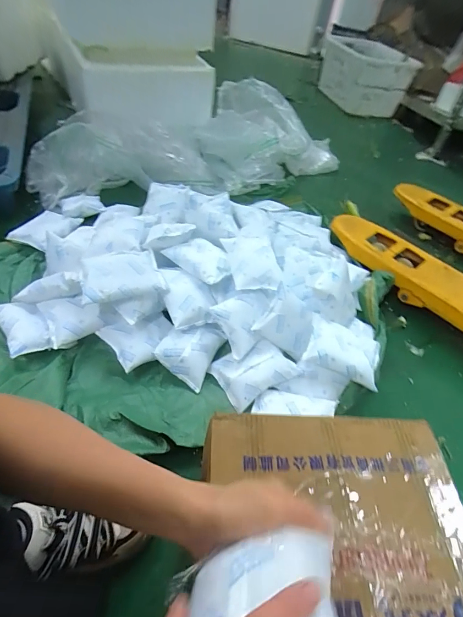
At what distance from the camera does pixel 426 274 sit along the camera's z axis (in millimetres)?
889

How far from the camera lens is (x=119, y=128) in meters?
0.975

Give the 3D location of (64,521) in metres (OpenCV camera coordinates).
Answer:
(-0.205, 0.261, 0.408)

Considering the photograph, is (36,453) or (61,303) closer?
(36,453)

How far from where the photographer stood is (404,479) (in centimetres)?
40.2

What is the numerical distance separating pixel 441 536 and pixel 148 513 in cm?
32.1

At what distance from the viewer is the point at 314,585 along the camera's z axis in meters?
0.194

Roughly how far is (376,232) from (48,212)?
93.5cm

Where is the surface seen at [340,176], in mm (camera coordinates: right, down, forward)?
(481, -583, 1471)

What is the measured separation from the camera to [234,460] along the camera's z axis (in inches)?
15.72

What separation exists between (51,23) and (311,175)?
1.091 m

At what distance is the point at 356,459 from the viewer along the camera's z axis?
1.339 feet

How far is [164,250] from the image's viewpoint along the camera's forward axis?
72.2 cm

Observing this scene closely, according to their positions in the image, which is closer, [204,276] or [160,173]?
[204,276]

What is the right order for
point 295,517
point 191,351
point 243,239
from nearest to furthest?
point 295,517
point 191,351
point 243,239

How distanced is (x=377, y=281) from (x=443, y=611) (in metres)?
0.669

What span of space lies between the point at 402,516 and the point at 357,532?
62 mm

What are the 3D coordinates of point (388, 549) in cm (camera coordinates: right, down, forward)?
(16.4, 25.1, 34.8)

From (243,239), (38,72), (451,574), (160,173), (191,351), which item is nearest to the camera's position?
(451,574)

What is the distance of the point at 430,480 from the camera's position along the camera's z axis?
15.94 inches

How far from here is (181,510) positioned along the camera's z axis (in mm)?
272

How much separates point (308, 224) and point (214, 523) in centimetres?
89.1
